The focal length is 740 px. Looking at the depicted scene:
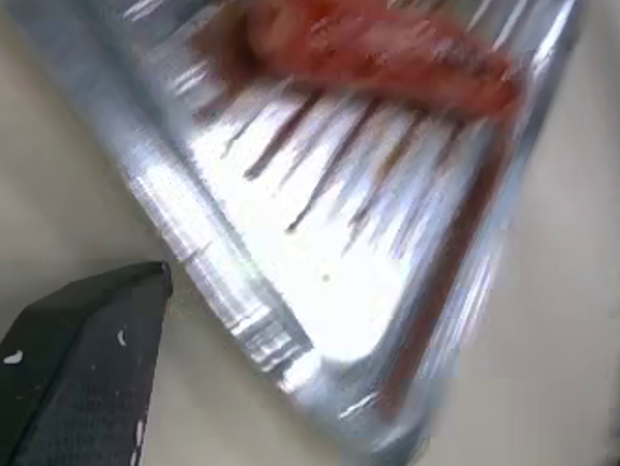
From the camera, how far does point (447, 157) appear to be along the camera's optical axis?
0.18 metres

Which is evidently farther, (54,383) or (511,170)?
(511,170)

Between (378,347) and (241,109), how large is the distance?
0.05 metres

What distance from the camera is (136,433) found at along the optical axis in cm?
8.9

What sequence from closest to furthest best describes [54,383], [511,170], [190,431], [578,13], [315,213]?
[54,383]
[190,431]
[315,213]
[511,170]
[578,13]

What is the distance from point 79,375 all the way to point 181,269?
3.5 centimetres

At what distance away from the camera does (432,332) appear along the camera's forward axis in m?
0.16

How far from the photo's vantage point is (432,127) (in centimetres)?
17.5

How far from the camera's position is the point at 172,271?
107mm

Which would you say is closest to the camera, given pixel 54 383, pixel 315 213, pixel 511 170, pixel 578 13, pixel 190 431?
pixel 54 383

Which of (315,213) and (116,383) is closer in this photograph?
(116,383)

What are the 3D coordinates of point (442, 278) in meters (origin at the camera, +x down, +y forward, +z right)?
(0.010, 0.167, 0.030)

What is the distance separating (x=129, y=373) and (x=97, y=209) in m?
0.02

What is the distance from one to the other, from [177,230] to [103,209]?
11mm

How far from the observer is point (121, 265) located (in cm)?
10.2

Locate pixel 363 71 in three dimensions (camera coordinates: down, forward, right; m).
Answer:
(-0.031, 0.142, 0.010)

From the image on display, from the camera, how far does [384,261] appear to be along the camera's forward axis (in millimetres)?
152

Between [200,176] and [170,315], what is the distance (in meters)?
0.02

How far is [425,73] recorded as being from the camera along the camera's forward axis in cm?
16.0

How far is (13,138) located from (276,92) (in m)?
0.05

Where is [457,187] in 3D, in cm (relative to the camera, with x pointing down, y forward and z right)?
(-1.1, 17.9, 3.6)

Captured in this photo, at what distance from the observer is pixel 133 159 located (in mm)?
103

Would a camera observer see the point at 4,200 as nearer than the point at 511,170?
Yes
